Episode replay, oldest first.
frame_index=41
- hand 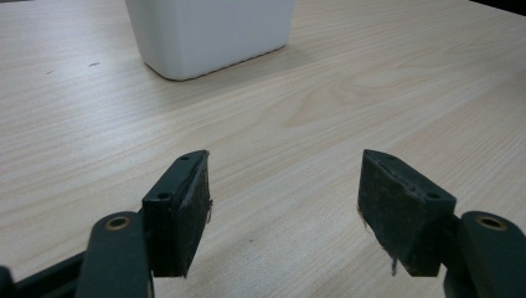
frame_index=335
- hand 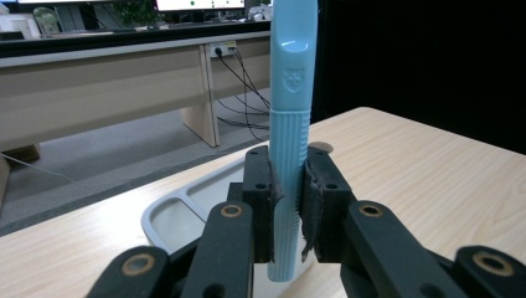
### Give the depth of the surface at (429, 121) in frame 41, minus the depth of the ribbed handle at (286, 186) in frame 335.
4.6 inches

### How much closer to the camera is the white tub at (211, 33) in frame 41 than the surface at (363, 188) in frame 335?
7.5 inches

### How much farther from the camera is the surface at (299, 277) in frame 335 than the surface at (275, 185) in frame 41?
4.7 inches

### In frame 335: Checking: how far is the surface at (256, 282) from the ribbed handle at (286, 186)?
6.0 inches

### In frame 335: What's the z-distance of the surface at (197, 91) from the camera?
62.8 inches

